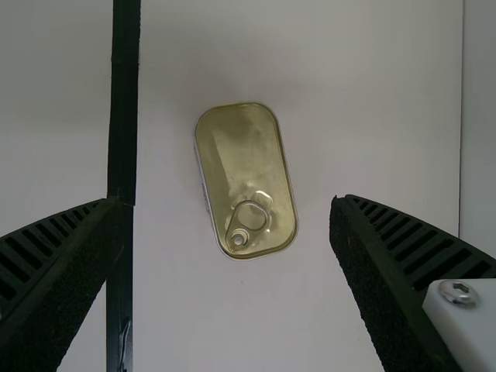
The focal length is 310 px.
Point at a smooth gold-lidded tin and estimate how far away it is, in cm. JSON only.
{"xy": [240, 147], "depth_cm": 19.6}
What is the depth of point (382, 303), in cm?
7.3
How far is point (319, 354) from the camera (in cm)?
26.3
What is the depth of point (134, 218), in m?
0.226
